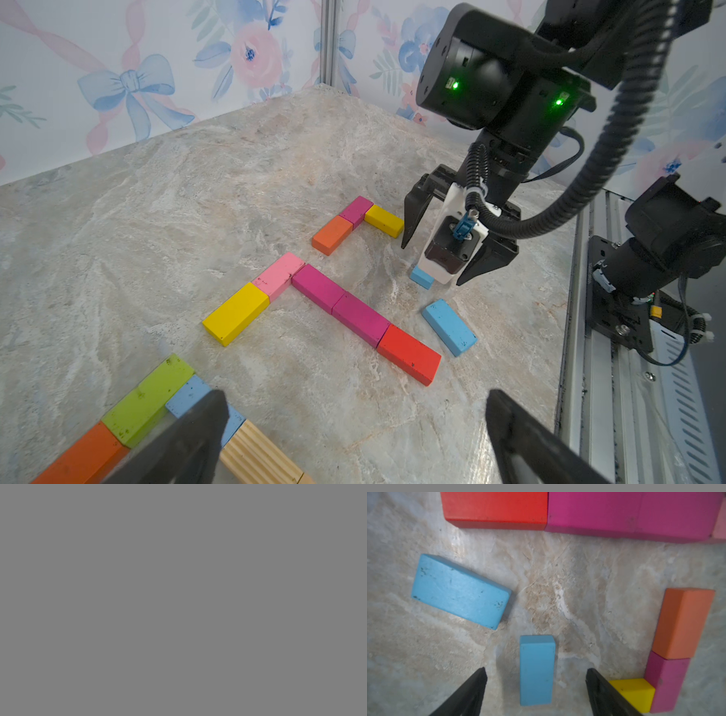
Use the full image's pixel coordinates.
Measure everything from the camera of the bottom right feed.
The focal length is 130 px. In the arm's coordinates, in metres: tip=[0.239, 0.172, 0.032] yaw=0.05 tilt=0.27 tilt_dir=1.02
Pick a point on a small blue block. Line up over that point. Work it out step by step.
Small blue block: pixel (537, 670)
Going straight down, the gripper lands at: (537, 666)
Error right in the image ≈ 0.000 m
Error up in the image ≈ -0.005 m
Image right, in the arm's axes = (cos(yaw), sin(yaw)) = (cos(0.05), sin(0.05)) = (0.999, 0.050)
Image up, in the arm's axes = (-sin(yaw), cos(yaw)) = (-0.050, 0.999)
Move = error right · image right + error up · image up = 0.000 · (0.999, 0.050) + (-0.005) · (-0.050, 0.999) = (0.000, -0.005) m
Goal = tip + move = (0.239, 0.172) + (0.000, -0.005) = (0.239, 0.167) m
Length of the move = √(0.000² + (-0.005)²) = 0.005 m
Lined up to begin with (within 0.02 m)? 0.005 < 0.02, so yes
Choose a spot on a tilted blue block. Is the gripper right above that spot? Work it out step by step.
Tilted blue block: pixel (460, 590)
Going straight down, the gripper lands at: (537, 666)
Error right in the image ≈ -0.051 m
Error up in the image ≈ 0.060 m
Image right, in the arm's axes = (cos(yaw), sin(yaw)) = (cos(0.05), sin(0.05)) = (0.999, 0.050)
Image up, in the arm's axes = (-sin(yaw), cos(yaw)) = (-0.050, 0.999)
Move = error right · image right + error up · image up = -0.051 · (0.999, 0.050) + 0.060 · (-0.050, 0.999) = (-0.054, 0.057) m
Goal = tip + move = (0.239, 0.172) + (-0.054, 0.057) = (0.185, 0.229) m
Length of the move = √((-0.054)² + 0.057²) = 0.079 m
Lined up (within 0.02 m)? 0.079 ≥ 0.02, so no
